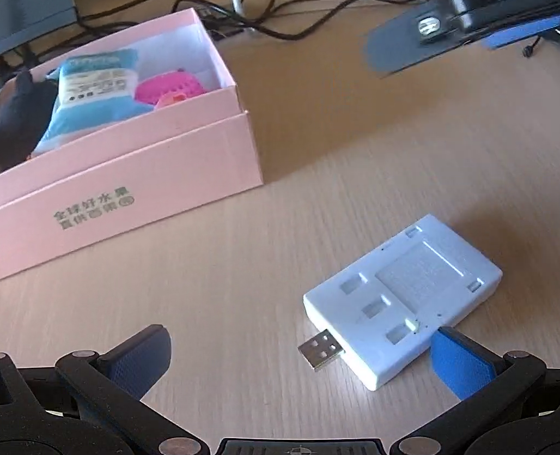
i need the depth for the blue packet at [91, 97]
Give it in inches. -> 9.6
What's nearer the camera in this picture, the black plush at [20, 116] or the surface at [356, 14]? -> black plush at [20, 116]
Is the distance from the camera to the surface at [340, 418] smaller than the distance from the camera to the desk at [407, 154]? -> Yes.
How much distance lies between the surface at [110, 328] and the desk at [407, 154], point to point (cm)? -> 20.5
